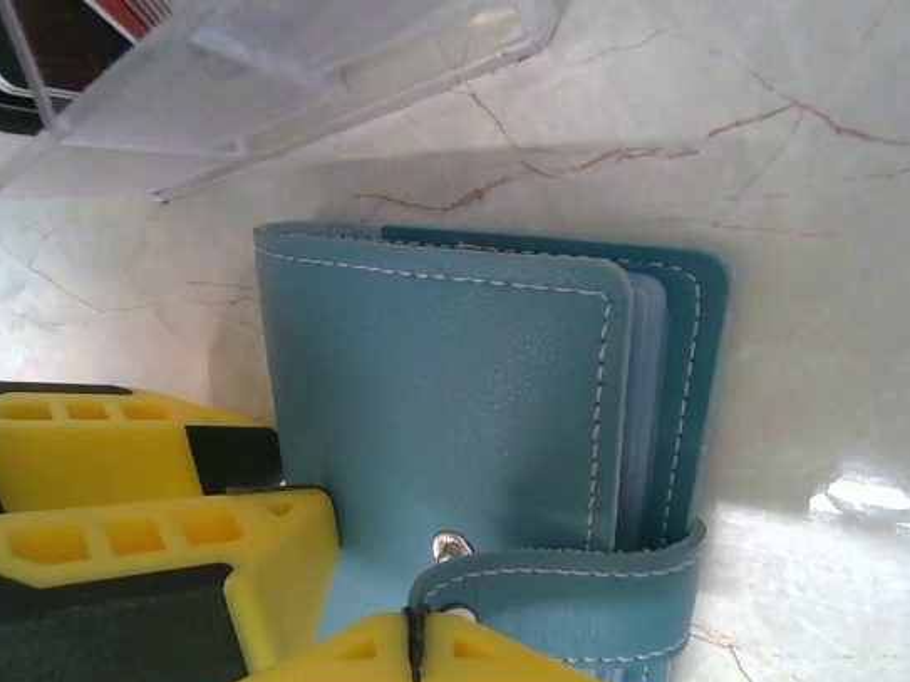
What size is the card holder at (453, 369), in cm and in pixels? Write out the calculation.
Actual span: about 7.8 cm
Edge pixels: (280, 437), (695, 479)
Span in pixels = sqrt((695 - 280)^2 + (479 - 437)^2) = 417 px
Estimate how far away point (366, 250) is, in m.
0.103
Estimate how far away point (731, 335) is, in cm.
9.5
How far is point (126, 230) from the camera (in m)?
0.156
